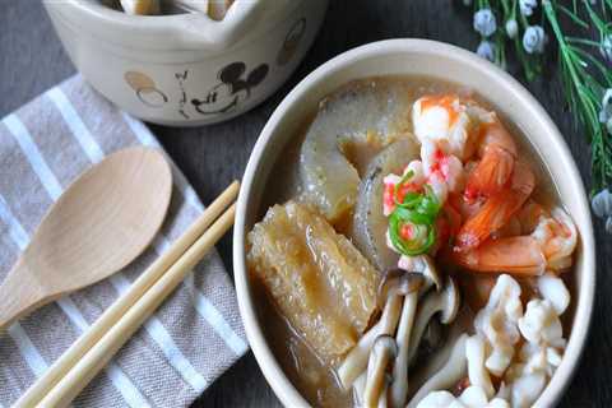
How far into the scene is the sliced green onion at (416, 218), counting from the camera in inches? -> About 19.3in
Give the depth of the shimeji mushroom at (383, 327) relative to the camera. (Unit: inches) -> About 19.6in
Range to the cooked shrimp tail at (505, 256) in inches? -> About 19.7in
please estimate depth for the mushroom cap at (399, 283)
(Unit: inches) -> About 19.5in
